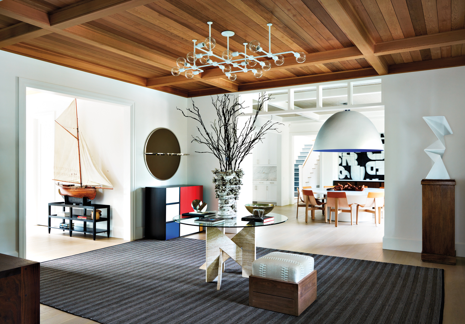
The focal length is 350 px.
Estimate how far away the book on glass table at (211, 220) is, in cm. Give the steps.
Edge pixels: (194, 220), (224, 221)
Actual size ≈ 29.7 cm
Size in pixels = √((224 − 194)² + (221 − 220)²) = 30 px
Distance = focal length × actual size ÷ size in pixels = 350 × 29.7 ÷ 30 = 346.5 cm
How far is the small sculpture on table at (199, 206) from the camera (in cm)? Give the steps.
Edge pixels: (191, 205), (207, 205)
Actual size ≈ 17.5 cm
Size in pixels = 207 − 191 = 16 px
Distance = focal length × actual size ÷ size in pixels = 350 × 17.5 ÷ 16 = 382.8 cm
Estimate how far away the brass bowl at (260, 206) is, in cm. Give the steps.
Edge pixels: (244, 205), (274, 207)
Actual size ≈ 31.7 cm
Size in pixels = √((274 − 244)² + (207 − 205)²) = 30 px
Distance = focal length × actual size ÷ size in pixels = 350 × 31.7 ÷ 30 = 369.8 cm
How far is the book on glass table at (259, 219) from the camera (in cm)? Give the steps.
Edge pixels: (241, 218), (273, 219)
Actual size ≈ 32.0 cm
Size in pixels = √((273 − 241)² + (219 − 218)²) = 32 px
Distance = focal length × actual size ÷ size in pixels = 350 × 32.0 ÷ 32 = 350.0 cm
